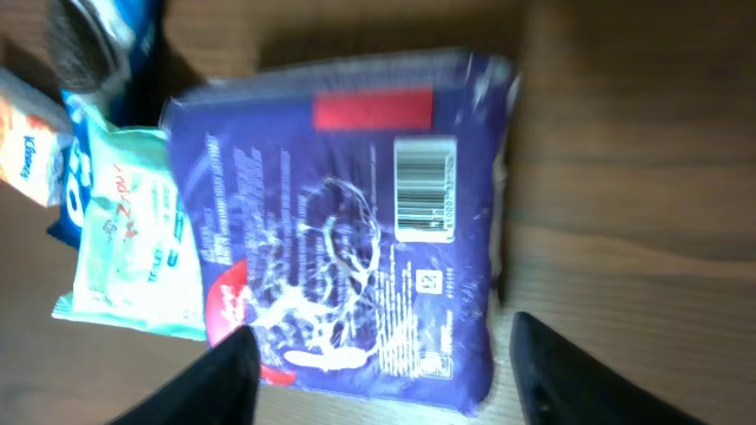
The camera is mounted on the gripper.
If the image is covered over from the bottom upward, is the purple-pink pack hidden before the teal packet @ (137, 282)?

no

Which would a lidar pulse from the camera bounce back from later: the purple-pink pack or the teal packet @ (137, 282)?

the teal packet

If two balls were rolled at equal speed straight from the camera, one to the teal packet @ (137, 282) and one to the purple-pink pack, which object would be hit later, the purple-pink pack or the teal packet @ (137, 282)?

the teal packet

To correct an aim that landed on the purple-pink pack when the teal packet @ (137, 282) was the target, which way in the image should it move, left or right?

left

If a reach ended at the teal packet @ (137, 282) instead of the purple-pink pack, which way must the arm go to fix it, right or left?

right

